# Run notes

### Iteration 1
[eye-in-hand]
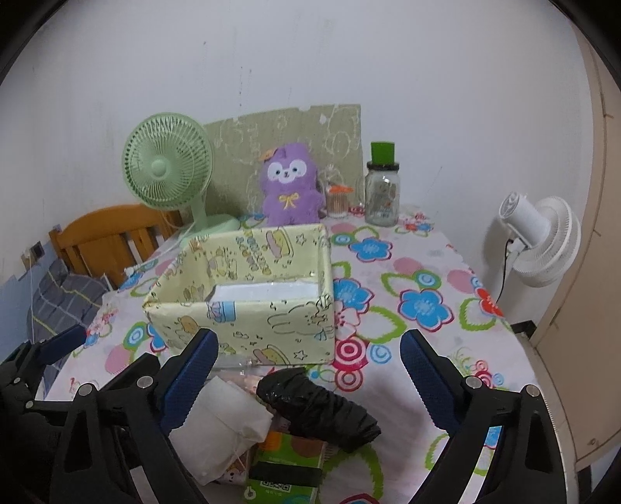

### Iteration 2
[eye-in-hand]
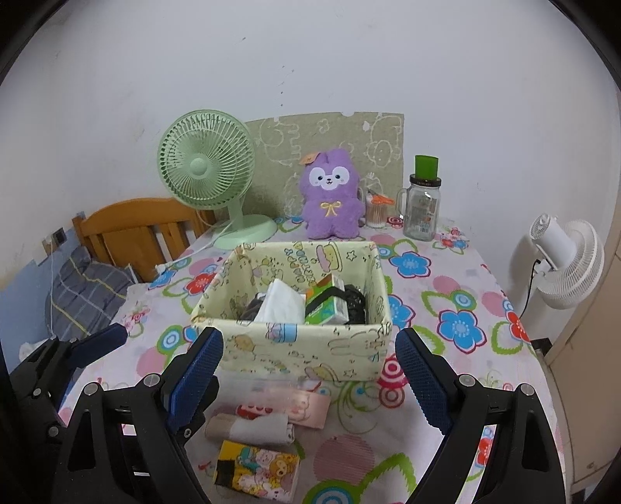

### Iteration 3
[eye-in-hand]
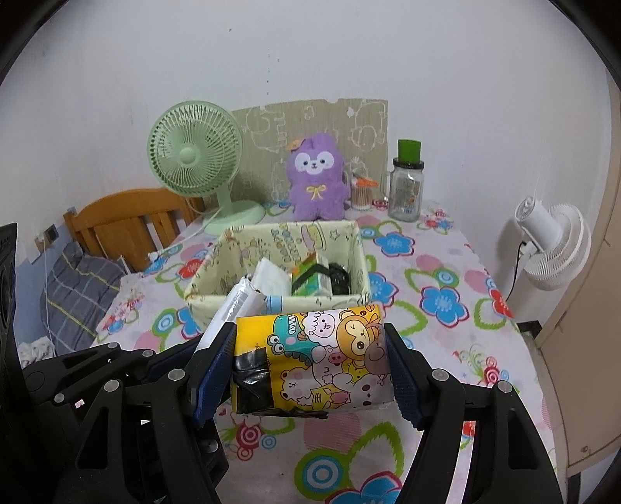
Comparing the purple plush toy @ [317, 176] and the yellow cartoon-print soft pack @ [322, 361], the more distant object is the purple plush toy.
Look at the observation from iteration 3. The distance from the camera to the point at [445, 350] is 0.250 m.
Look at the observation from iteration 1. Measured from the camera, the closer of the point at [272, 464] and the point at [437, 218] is the point at [272, 464].
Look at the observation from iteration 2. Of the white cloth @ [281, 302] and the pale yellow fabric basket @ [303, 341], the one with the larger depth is the white cloth.
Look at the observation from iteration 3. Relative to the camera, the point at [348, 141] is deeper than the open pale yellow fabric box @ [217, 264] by 0.252 m.
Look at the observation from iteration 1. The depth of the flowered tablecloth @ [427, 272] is 0.360 m.
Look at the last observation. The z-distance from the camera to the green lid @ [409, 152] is 0.431 m.
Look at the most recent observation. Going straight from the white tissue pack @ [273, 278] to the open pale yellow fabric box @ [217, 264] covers 0.077 m.
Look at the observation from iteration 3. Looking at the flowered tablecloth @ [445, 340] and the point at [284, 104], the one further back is the point at [284, 104].
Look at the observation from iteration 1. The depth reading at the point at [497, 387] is 0.173 m.
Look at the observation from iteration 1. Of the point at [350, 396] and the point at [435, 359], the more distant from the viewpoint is the point at [350, 396].
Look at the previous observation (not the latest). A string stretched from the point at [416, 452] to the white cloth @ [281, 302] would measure 0.228 m.
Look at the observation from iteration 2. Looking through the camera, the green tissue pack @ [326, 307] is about 0.271 m away.
